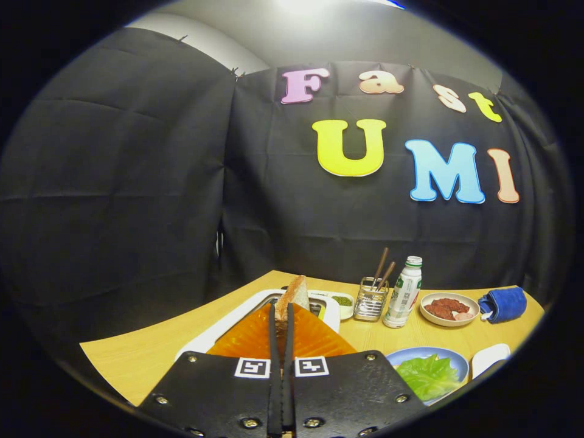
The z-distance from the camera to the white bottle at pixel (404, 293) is 13.6 inches.
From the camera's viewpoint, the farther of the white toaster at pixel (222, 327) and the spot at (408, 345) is the spot at (408, 345).
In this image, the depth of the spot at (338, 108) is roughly 29.8 inches.
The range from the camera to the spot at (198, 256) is 30.3 inches.
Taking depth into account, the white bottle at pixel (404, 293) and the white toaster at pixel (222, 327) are 14.6 inches apart.
